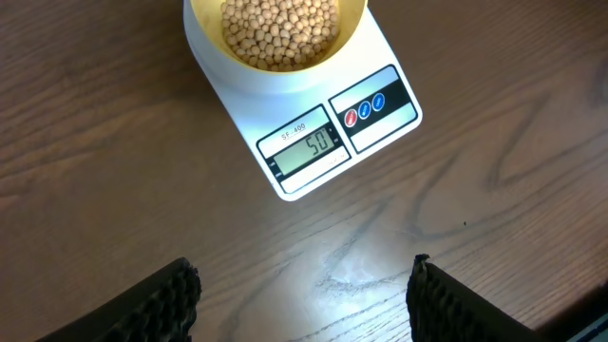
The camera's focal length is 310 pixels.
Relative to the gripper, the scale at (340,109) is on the right.
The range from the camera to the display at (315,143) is 11 inches.
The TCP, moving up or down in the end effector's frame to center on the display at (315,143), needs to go 1 inch down.
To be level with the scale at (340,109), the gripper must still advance 8 inches.
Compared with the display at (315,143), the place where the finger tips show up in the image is lower.
